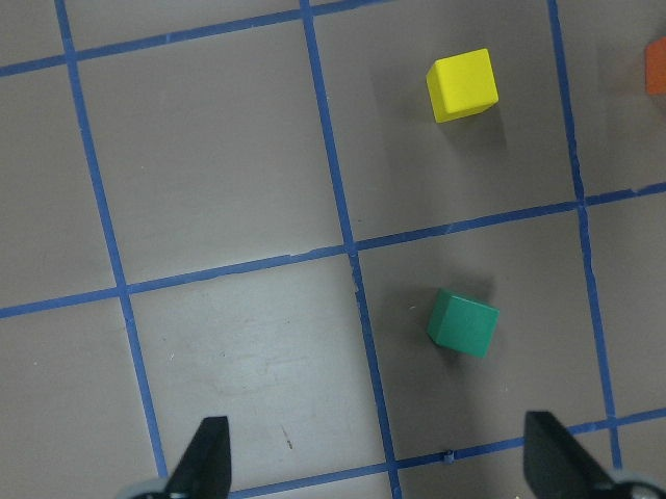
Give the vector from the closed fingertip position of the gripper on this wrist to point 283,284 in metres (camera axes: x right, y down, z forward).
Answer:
(-0.066, -0.024, 0.337)

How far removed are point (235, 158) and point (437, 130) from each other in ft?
0.68

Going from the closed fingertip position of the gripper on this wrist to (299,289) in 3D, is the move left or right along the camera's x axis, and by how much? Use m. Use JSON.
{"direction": "left", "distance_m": 0.050}

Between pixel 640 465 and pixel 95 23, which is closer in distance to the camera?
pixel 95 23

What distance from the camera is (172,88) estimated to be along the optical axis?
481mm

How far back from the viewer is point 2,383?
501 millimetres

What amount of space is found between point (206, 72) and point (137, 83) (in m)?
0.07

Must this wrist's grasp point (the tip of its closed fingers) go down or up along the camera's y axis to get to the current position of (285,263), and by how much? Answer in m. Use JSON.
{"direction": "up", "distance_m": 0.045}

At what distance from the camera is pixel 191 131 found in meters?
0.48

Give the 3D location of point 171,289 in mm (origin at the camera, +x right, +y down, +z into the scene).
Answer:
(-169, 39, 496)

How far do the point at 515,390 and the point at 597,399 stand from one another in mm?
89

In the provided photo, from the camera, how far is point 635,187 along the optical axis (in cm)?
49.6

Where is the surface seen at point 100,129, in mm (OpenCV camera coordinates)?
(-236, -123, 483)

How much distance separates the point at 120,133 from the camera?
484mm

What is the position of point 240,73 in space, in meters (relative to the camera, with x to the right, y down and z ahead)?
(-0.095, -0.178, 0.481)

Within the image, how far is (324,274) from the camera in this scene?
19.59 inches

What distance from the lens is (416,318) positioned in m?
0.50

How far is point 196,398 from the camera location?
0.51m

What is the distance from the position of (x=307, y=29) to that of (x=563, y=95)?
26.6 centimetres

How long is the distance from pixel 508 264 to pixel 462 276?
4.9cm

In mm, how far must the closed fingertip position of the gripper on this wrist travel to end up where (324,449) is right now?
384

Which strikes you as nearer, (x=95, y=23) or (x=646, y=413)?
(x=95, y=23)

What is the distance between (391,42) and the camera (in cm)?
48.1

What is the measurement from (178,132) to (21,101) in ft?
0.52
